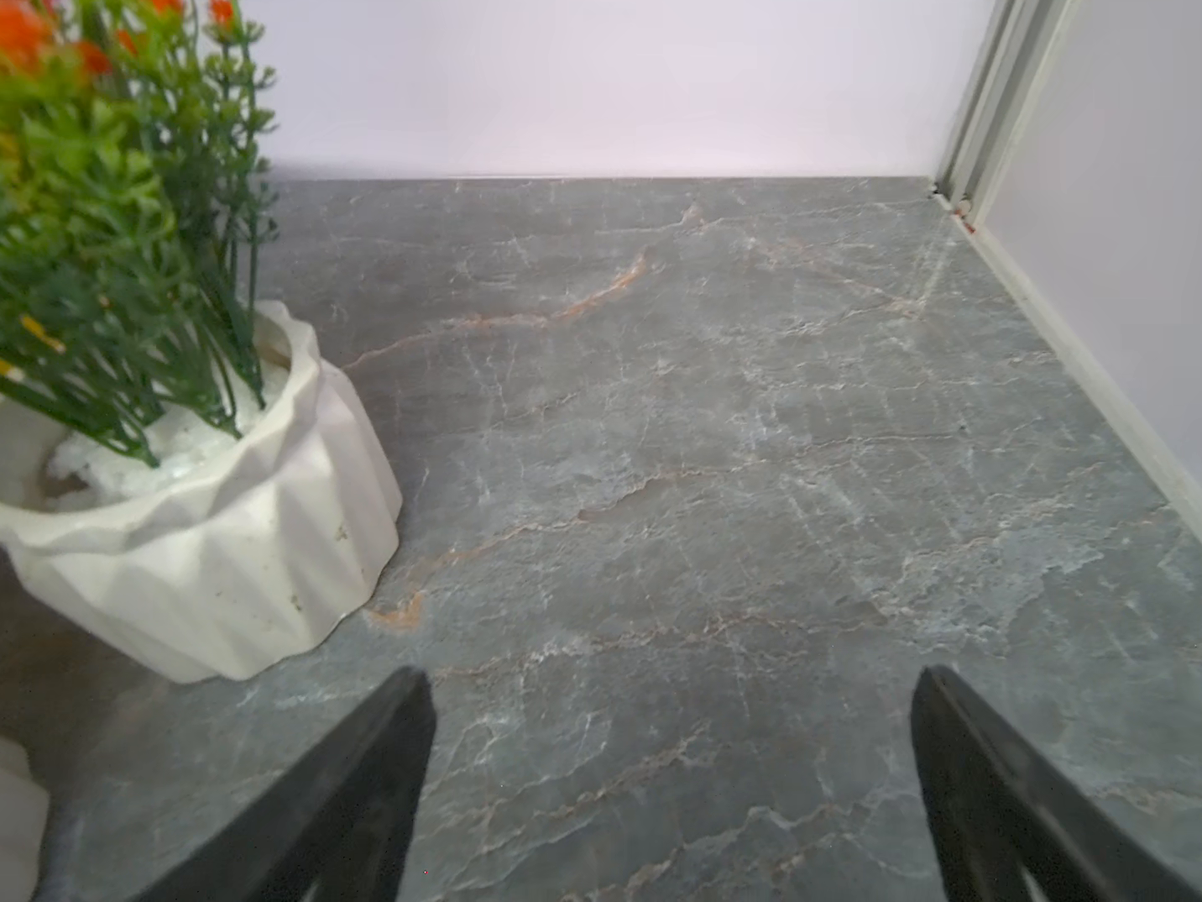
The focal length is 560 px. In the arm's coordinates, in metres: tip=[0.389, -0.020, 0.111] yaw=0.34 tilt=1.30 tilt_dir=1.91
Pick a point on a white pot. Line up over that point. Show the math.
White pot: pixel (212, 574)
Where the gripper would land: (667, 844)
Gap right in the picture ~ -0.119 m
Gap up in the picture ~ 0.041 m
Picture right, in the arm's axes = (cos(yaw), sin(yaw)) = (cos(0.34), sin(0.34)) = (0.943, 0.333)
Picture up, in the arm's axes = (-sin(yaw), cos(yaw)) = (-0.333, 0.943)
Move = gap right * picture right + gap up * picture up = -0.119 * (0.943, 0.333) + 0.041 * (-0.333, 0.943) = (-0.126, -0.001) m
New position = tip + move = (0.389, -0.020) + (-0.126, -0.001) = (0.263, -0.021) m
Length of the move = sqrt((-0.126)**2 + (-0.001)**2) = 0.126 m
Lined up before moving (within 0.02 m)? 0.126 >= 0.02, so no
